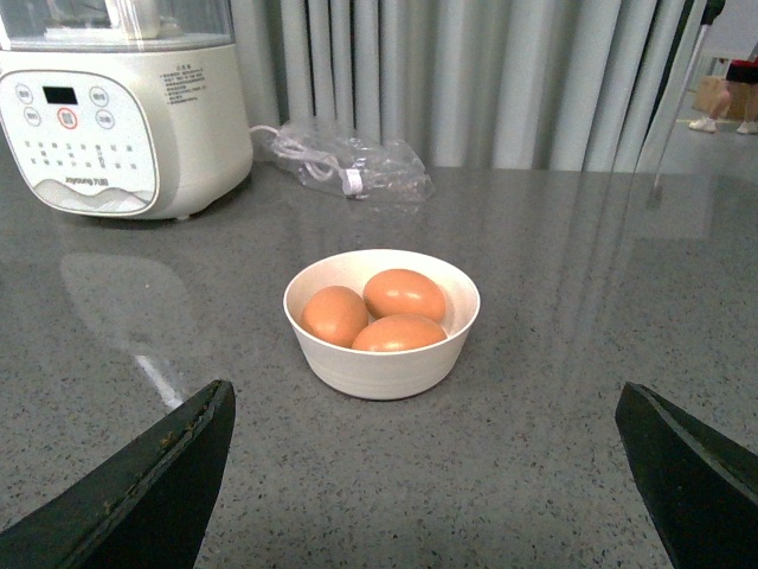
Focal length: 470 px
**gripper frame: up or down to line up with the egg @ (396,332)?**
To aim directly at the egg @ (396,332), the end effector must shift, in its own frame, down.

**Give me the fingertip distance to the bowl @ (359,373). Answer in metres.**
The gap from the gripper tips to the bowl is around 0.153m.

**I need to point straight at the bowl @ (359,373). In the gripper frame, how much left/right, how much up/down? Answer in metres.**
In the end effector's frame, pointing the fingers straight at the bowl @ (359,373) calls for a shift of 0.019m left and 0.094m down.

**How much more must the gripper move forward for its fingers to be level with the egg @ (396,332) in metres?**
Moving straight along its axis, the tool tip reaches the level of the egg @ (396,332) after 0.135m.

